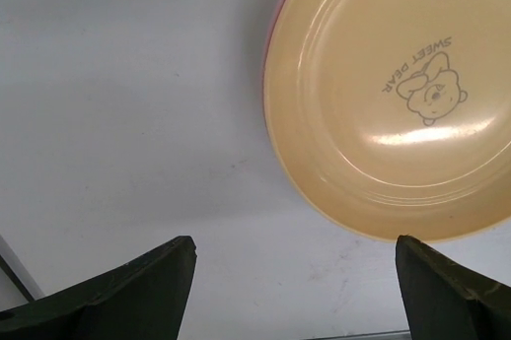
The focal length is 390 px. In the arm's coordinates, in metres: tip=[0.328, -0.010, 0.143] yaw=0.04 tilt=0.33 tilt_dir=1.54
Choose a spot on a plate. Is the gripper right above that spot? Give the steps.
Plate: pixel (439, 90)
Spot straight below the gripper: (294, 146)
Gap right in the image ≈ 0.089 m
Gap up in the image ≈ 0.024 m
Image right, in the arm's axes = (cos(yaw), sin(yaw)) = (cos(0.04), sin(0.04)) = (0.999, 0.040)
Image up, in the arm's axes = (-sin(yaw), cos(yaw)) = (-0.040, 0.999)
Move = gap right * image right + gap up * image up = 0.089 * (0.999, 0.040) + 0.024 * (-0.040, 0.999) = (0.088, 0.028) m
New position = tip + move = (0.328, -0.010) + (0.088, 0.028) = (0.416, 0.018) m
Distance to move = sqrt(0.088^2 + 0.028^2) = 0.092 m
Lined up (within 0.02 m)? 0.092 >= 0.02, so no
